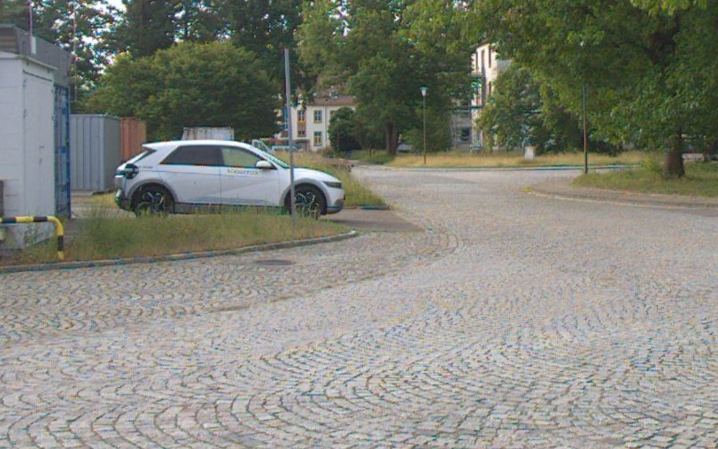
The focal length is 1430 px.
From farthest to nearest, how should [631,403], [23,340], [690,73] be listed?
[690,73] → [23,340] → [631,403]

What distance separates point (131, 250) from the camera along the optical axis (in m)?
20.6

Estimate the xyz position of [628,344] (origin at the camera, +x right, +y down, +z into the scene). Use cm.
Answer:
(203, 87, 1073)

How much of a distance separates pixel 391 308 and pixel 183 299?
3459 millimetres

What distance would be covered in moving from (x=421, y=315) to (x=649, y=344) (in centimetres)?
286

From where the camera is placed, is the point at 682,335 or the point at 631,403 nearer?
the point at 631,403

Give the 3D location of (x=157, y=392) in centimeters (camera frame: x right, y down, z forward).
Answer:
(-126, 100, 922)

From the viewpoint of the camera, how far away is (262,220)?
2479 cm

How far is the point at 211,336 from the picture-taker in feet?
40.0

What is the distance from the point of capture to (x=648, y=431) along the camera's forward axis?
7678mm

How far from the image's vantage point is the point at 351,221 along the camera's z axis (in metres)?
30.1

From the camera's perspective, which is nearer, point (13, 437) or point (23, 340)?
point (13, 437)

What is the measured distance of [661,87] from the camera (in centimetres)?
4071

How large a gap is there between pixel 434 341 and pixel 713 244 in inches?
445

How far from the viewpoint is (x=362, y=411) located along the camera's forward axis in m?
8.32

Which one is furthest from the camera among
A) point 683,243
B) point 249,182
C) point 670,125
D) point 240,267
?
point 670,125

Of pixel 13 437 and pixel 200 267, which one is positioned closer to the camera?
pixel 13 437

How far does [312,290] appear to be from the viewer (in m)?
17.3

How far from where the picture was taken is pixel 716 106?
4062 cm

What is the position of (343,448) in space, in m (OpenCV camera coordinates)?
(-0.07, 1.08, 7.38)

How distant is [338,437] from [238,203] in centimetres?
2127

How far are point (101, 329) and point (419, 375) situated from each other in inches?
218

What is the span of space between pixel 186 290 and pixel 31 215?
3966 mm
